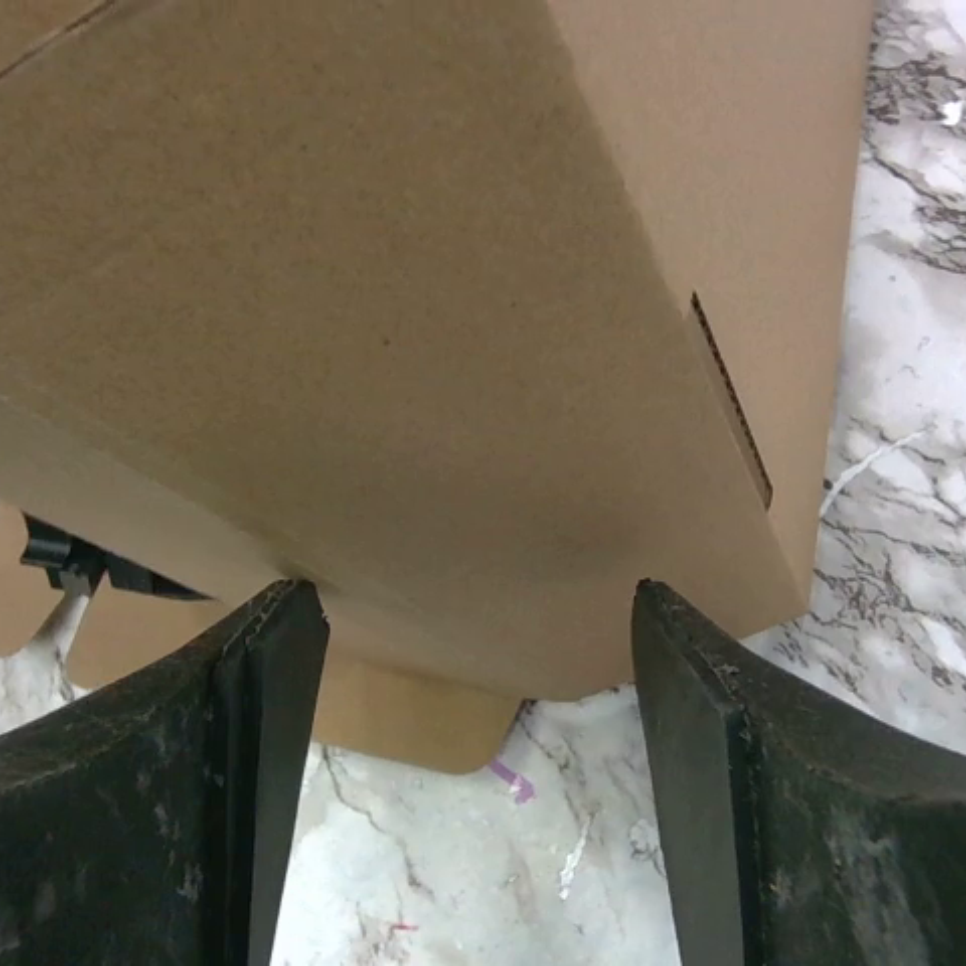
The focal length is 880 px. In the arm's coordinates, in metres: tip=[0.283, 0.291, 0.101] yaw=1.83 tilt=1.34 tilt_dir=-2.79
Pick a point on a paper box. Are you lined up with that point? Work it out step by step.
Paper box: pixel (337, 290)
Spot straight below the gripper: (555, 661)
Gap right in the image ≈ 0.012 m (measured in the arm's xy plane; from this camera angle, the point appears left of the landing spot)
Gap up in the image ≈ 0.011 m
Image right, in the arm's axes = (cos(yaw), sin(yaw)) = (cos(1.83), sin(1.83)) = (-0.256, 0.967)
Image up, in the arm's axes = (-sin(yaw), cos(yaw)) = (-0.967, -0.256)
Move = gap right × image right + gap up × image up = 0.012 × (-0.256, 0.967) + 0.011 × (-0.967, -0.256) = (-0.014, 0.009) m
Goal = tip + move = (0.283, 0.291) + (-0.014, 0.009) = (0.269, 0.300) m
Length of the move = √((-0.014)² + 0.009²) = 0.017 m
Lined up (within 0.02 m)? 0.017 < 0.02, so yes
